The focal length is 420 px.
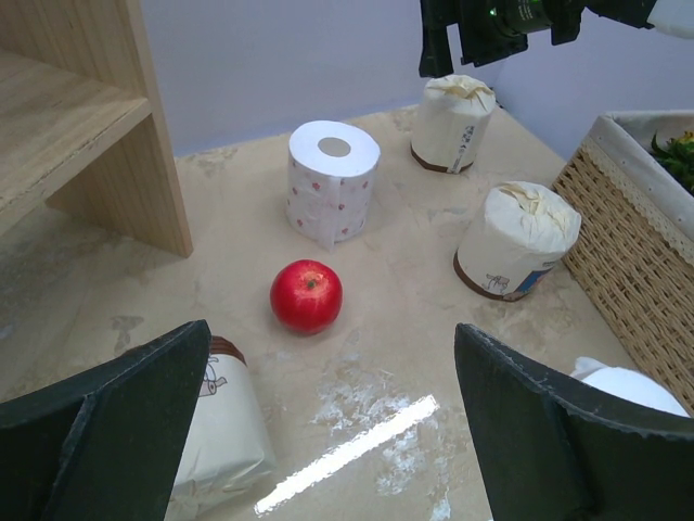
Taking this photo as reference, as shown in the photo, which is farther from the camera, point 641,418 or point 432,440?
point 432,440

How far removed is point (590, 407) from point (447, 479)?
37.4 centimetres

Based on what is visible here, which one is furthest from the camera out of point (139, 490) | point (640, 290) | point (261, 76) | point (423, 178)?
point (423, 178)

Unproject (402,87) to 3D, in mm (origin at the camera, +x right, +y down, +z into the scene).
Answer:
(90, -324, 773)

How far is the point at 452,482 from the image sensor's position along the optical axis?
0.401 meters

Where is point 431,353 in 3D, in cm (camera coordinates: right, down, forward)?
(8.8, 10.2, 48.3)

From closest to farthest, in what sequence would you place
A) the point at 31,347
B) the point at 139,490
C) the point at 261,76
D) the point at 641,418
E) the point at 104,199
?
the point at 641,418, the point at 139,490, the point at 31,347, the point at 104,199, the point at 261,76

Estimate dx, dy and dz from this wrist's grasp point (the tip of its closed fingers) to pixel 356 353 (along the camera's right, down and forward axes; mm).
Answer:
(11, 74, 320)

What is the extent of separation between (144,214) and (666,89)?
2.527 feet

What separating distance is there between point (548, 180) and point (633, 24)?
1.343ft

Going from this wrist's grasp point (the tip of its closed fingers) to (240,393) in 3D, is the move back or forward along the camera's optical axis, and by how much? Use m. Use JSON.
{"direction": "forward", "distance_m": 0.187}

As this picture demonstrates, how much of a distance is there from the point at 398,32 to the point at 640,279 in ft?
1.672

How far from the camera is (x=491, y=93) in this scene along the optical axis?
0.633m

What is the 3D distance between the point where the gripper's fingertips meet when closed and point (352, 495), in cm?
29.8

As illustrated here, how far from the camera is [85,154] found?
11.89 inches

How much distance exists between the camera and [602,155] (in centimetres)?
51.2

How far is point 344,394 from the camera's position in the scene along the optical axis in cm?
43.7

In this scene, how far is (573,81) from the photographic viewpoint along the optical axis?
30.16 inches

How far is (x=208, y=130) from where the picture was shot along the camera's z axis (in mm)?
628

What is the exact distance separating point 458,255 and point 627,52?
18.44 inches

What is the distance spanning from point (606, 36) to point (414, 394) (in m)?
0.674

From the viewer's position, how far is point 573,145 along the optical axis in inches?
31.62

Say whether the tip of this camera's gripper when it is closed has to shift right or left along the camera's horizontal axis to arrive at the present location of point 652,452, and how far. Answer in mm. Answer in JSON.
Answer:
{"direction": "right", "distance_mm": 46}

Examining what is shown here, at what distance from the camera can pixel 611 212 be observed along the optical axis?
51.8 cm

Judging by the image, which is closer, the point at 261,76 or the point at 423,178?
the point at 261,76

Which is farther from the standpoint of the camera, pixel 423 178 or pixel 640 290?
pixel 423 178

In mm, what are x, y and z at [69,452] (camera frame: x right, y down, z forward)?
(-51, 33, 74)
